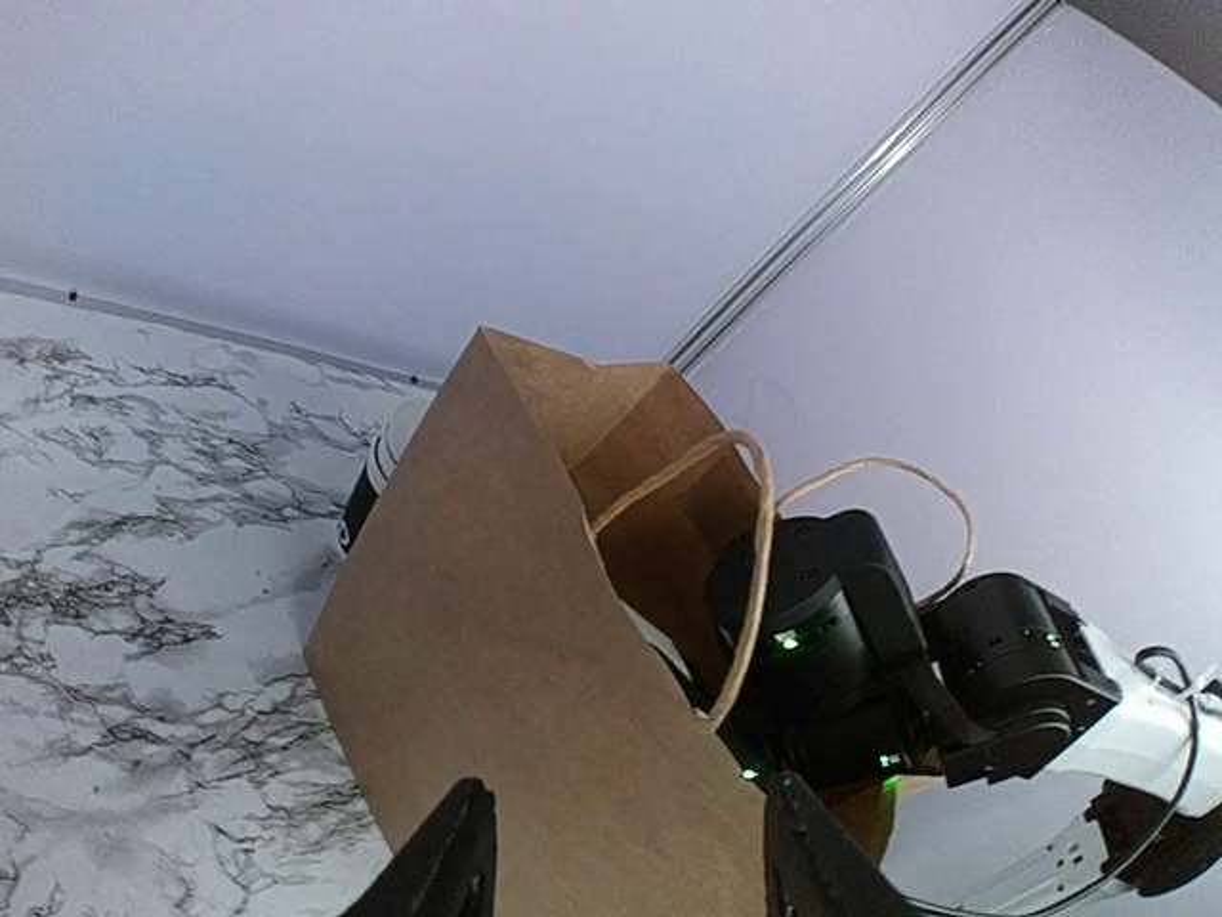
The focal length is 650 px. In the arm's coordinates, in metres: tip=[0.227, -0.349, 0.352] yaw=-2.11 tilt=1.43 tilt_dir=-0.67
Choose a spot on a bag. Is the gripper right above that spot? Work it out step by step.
Bag: pixel (516, 650)
Spot straight below the gripper: below the picture
Error right in the picture ≈ 0.038 m
Error up in the picture ≈ 0.121 m
Picture right, in the arm's axes = (cos(yaw), sin(yaw)) = (cos(-2.11), sin(-2.11)) = (-0.513, -0.858)
Picture up, in the arm's axes = (-sin(yaw), cos(yaw)) = (0.858, -0.513)
Move = error right × picture right + error up × picture up = 0.038 × (-0.513, -0.858) + 0.121 × (0.858, -0.513) = (0.084, -0.095) m
Goal = tip + move = (0.227, -0.349) + (0.084, -0.095) = (0.311, -0.444) m
Length of the move = √(0.084² + (-0.095)²) = 0.127 m
Lined up (within 0.02 m)? 0.127 ≥ 0.02, so no
